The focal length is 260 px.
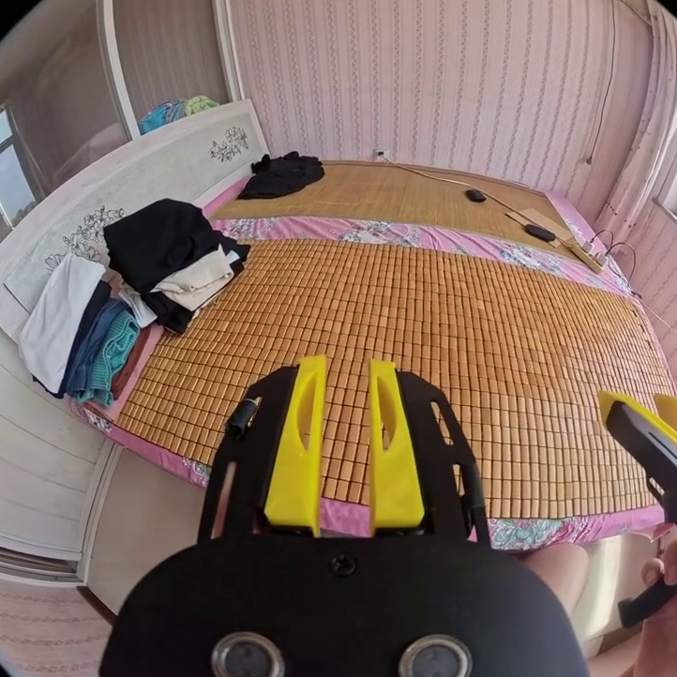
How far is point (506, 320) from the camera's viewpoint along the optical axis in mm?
722

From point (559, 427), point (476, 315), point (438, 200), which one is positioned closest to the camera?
point (559, 427)

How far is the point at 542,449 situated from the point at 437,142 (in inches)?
78.09

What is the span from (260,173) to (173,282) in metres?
1.35

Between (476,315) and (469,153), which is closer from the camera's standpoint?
(476,315)

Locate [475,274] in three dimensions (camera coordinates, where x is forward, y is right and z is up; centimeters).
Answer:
(86.3, 49.2, 23.8)

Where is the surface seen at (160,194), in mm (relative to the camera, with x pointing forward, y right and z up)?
(1112, -946, 770)

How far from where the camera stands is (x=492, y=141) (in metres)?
1.36

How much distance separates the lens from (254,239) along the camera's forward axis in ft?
3.78

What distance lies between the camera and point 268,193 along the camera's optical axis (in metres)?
1.46

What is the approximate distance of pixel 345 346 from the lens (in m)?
0.72

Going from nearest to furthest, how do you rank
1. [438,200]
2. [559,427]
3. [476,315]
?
[559,427] → [476,315] → [438,200]

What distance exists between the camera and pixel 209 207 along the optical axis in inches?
58.01

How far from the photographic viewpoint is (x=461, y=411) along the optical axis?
1.855 ft

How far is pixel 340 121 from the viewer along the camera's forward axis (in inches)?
62.38

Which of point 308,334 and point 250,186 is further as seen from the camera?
point 250,186

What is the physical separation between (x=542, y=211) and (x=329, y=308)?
147.6 cm

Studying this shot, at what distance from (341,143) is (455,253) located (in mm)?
1467

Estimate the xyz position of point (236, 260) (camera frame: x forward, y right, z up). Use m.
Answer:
(0.833, -0.340, 0.263)

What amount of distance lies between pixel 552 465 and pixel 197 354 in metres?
1.01

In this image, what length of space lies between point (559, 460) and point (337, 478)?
53.4 centimetres

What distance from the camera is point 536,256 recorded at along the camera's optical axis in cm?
92.3
